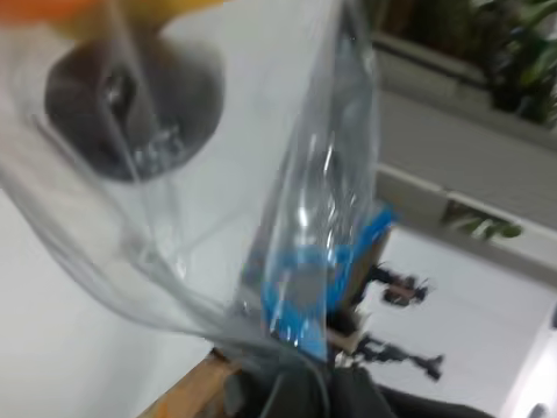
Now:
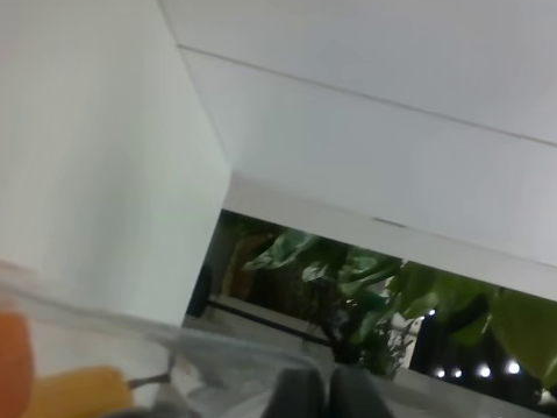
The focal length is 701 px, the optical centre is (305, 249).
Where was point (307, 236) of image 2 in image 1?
out of view
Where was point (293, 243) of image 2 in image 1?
out of view
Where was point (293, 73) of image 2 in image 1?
out of view
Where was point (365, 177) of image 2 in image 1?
out of view
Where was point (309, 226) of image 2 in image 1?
out of view
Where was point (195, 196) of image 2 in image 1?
out of view
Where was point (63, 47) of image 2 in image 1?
out of view
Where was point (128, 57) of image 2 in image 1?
out of view
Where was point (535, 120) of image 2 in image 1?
out of view
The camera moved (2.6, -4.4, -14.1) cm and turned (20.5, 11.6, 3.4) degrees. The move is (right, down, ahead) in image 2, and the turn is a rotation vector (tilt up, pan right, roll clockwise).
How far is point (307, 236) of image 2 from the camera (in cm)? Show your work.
In image 1: out of view, so can't triangulate
Depth by eye ≈ 170.9 cm
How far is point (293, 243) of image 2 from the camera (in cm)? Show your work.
In image 1: out of view, so can't triangulate
Depth by eye ≈ 172.7 cm
